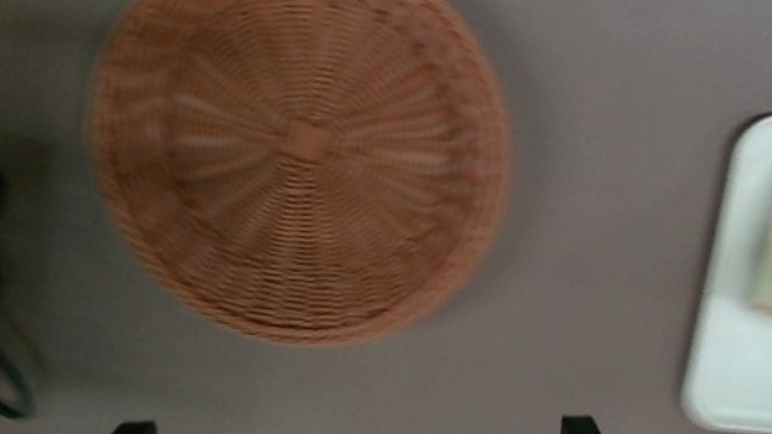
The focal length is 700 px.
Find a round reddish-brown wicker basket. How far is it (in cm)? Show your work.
Location: (301, 143)
Endpoints: (92, 139), (508, 139)
Size in pixels = 508 - 92 = 416 px
Physical size: about 29.0 cm
Distance = focal length * physical size / size in pixels = 700 * 29.0 / 416 = 48.8 cm
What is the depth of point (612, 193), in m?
0.533
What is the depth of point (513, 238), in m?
0.546
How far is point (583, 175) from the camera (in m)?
0.531
